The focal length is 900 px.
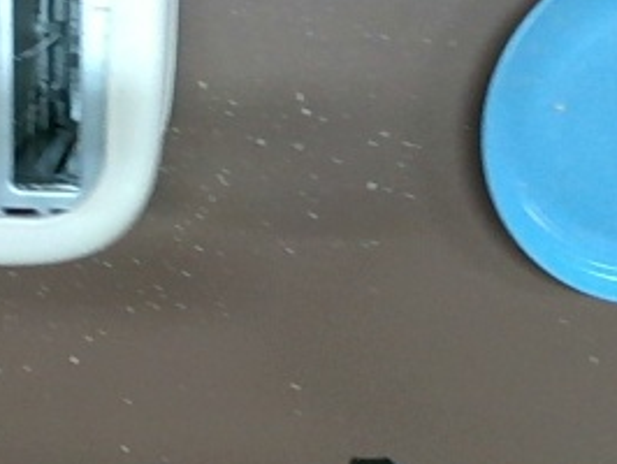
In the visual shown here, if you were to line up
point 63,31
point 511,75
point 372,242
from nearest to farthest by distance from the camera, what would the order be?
point 63,31
point 511,75
point 372,242

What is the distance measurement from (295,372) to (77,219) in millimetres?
242

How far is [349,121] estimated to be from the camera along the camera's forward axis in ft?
1.659

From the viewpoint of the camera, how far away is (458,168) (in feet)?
1.718

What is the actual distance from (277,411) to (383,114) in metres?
0.186

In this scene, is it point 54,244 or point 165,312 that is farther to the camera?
point 165,312

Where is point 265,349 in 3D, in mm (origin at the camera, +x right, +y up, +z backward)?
(-26, -68, -538)

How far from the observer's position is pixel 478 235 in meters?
0.537

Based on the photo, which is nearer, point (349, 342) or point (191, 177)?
point (191, 177)

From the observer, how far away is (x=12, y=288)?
50.3 centimetres

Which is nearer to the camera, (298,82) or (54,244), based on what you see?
(54,244)

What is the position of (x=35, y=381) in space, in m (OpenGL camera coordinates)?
(-0.160, -0.089, -0.522)

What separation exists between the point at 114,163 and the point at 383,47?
0.708ft

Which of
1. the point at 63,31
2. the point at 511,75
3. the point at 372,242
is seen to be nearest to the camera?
the point at 63,31

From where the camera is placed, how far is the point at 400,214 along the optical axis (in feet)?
1.727

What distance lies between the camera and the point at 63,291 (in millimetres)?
509

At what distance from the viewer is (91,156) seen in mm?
330

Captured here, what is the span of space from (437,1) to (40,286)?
0.272 meters

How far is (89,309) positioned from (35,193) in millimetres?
193

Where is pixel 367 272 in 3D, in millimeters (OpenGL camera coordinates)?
(32, -22, -534)

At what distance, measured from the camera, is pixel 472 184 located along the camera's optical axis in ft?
1.731

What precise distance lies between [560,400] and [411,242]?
13.5 cm

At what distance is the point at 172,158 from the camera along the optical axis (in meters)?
0.496
